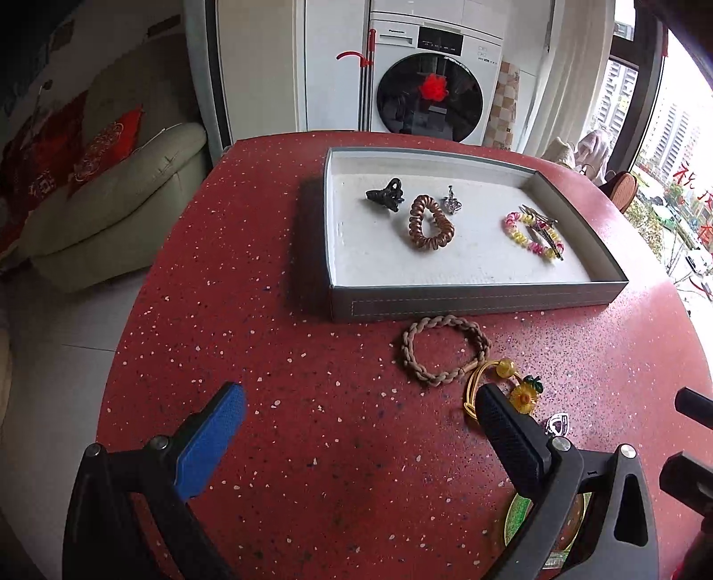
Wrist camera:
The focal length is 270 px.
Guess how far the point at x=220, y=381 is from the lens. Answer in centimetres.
15.6
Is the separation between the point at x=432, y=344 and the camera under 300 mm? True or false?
true
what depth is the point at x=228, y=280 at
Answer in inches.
8.1
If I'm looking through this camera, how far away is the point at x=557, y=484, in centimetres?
4.7
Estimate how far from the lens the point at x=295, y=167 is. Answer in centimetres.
32.2
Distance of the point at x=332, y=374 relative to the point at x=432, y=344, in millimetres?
68
